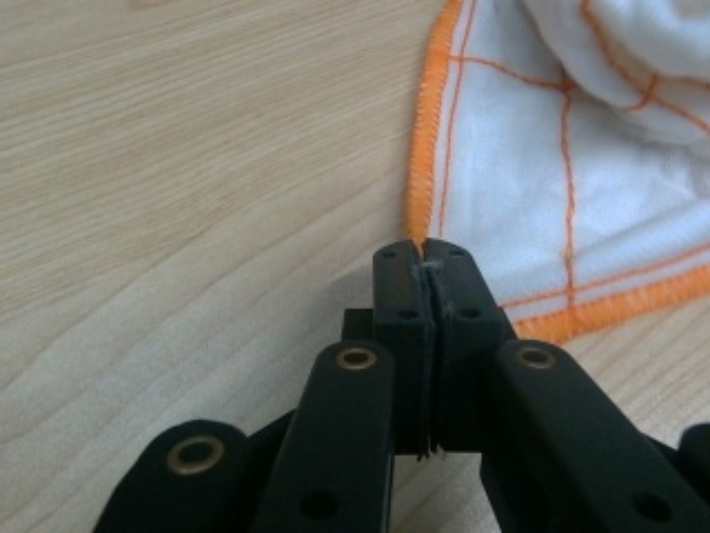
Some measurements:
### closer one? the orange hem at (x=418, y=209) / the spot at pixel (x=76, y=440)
spot at pixel (x=76, y=440)

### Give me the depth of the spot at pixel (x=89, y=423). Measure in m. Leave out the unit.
0.104

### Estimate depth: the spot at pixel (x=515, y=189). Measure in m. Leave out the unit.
0.130

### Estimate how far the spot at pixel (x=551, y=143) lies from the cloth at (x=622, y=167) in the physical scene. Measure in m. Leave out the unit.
0.021

